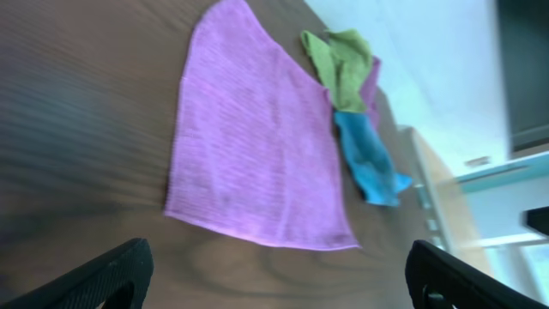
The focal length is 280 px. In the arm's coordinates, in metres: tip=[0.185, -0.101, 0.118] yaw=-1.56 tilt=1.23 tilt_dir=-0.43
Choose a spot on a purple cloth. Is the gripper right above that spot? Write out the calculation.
Purple cloth: pixel (254, 190)
Going straight down, the gripper lands at: (104, 284)
Error right in the image ≈ 0.117 m
Error up in the image ≈ 0.103 m
Image right, in the arm's axes = (cos(yaw), sin(yaw)) = (cos(-1.56), sin(-1.56)) = (0.011, -1.000)
Image up, in the arm's axes = (-sin(yaw), cos(yaw)) = (1.000, 0.011)
Move = error right · image right + error up · image up = 0.117 · (0.011, -1.000) + 0.103 · (1.000, 0.011) = (0.104, -0.116) m
Target = tip + move = (0.185, -0.101) + (0.104, -0.116) = (0.289, -0.217) m
Distance to move = √(0.104² + (-0.116)²) = 0.156 m
Lined up (within 0.02 m)? 0.156 ≥ 0.02, so no
